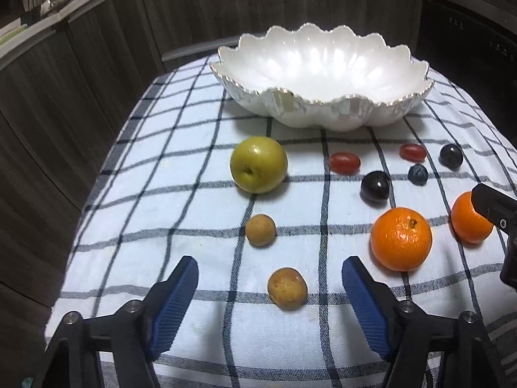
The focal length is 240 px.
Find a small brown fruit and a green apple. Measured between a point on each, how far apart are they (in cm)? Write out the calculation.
Small brown fruit: pixel (260, 231), depth ≈ 16.7 cm
Green apple: pixel (258, 162), depth ≈ 17.9 cm
Difference across the image ≈ 5.1 cm
Depth difference = 17.9 − 16.7 = 1.2 cm
Distance = √(difference across the image² + depth difference²) = √(5.1² + 1.2²) = 5.2 cm
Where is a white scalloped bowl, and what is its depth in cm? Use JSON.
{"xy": [337, 80], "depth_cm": 31.7}
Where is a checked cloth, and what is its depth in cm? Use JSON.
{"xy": [245, 367], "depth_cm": 12.2}
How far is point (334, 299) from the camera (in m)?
0.14
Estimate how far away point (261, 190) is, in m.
0.19
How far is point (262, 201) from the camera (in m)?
0.20
